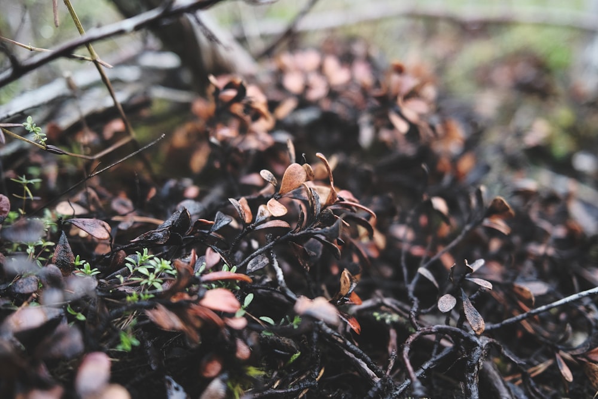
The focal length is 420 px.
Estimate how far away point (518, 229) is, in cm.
28.7
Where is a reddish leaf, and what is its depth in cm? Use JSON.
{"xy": [225, 276], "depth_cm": 16.5}
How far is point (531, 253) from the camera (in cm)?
26.6
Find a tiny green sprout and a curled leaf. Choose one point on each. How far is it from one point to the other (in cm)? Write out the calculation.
Tiny green sprout: pixel (25, 189), depth ≈ 21.1 cm
Curled leaf: pixel (472, 314), depth ≈ 18.4 cm
Gap across the image ≈ 22.0 cm
Depth gap = 21.1 - 18.4 = 2.7 cm
Total distance = sqrt(gap across the image^2 + depth gap^2) = sqrt(22.0^2 + 2.7^2) = 22.2 cm
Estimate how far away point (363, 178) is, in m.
0.267
